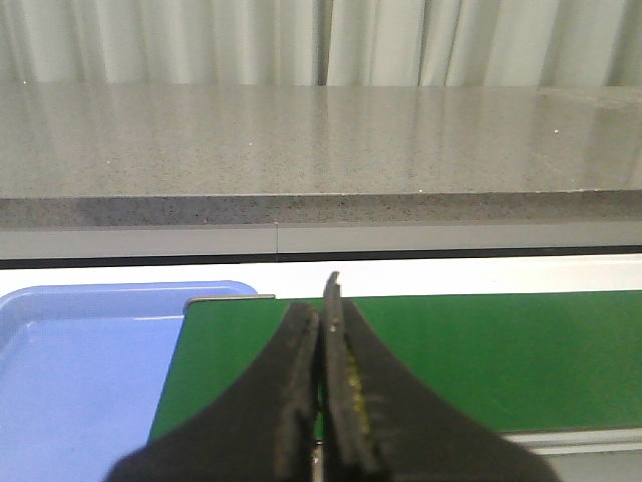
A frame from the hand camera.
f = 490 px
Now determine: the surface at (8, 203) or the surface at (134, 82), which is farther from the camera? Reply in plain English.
The surface at (134, 82) is further away.
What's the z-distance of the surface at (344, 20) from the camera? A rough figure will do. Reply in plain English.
Depth: 43 inches.
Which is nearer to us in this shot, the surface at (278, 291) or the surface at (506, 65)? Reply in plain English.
The surface at (278, 291) is closer to the camera.
